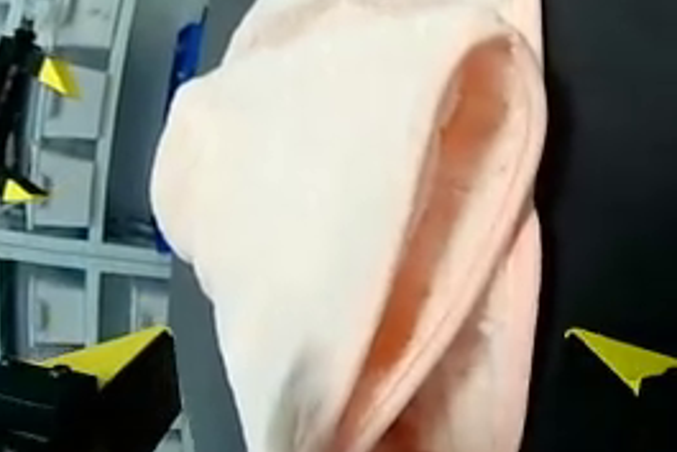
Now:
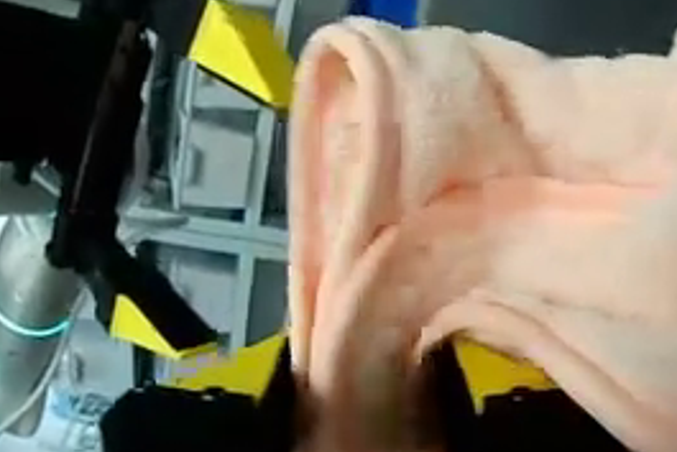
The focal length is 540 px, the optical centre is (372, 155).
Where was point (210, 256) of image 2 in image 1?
[61, 272]
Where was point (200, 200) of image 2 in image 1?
[50, 220]
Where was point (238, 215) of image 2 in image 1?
[83, 234]
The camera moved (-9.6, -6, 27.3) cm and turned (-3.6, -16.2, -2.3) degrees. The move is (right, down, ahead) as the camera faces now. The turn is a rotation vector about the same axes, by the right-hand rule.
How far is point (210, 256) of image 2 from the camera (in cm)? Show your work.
In image 1: (61, 272)
Lens distortion: too large to triangulate
Estimated depth ≈ 177.8 cm
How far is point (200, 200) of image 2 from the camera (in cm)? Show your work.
In image 1: (50, 220)
Lens distortion: too large to triangulate
Estimated depth ≈ 163.2 cm
